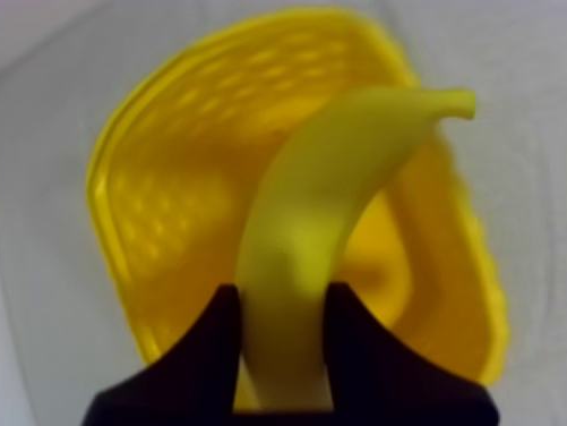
Q1. Depth to the point at (179,133), please.
A1. Approximately 27.0 cm.

Q2. Work out how far the point at (75,35) is from the yellow basket @ (168,215).
A2. About 23.9 cm.

Q3. What is the direct line distance between the point at (179,133) and the point at (181,74)?
A3. 5.6 cm

Q4. Along the viewing direction, how far away is the point at (0,36)?
A4. Around 38.0 cm.

Q5. Estimate depth: the yellow basket @ (168,215).
A5. Around 28.4 cm.

Q6. Tell me which of the point at (494,164) and the point at (214,42) sits nearer to the lens.
A6. The point at (214,42) is closest.

Q7. what is distance of the point at (181,74) to the camera
A7. 22.1 cm, roughly.

Q8. I want the one farther from the camera, the point at (444,70) or the point at (75,35).
A8. The point at (75,35), I'd say.

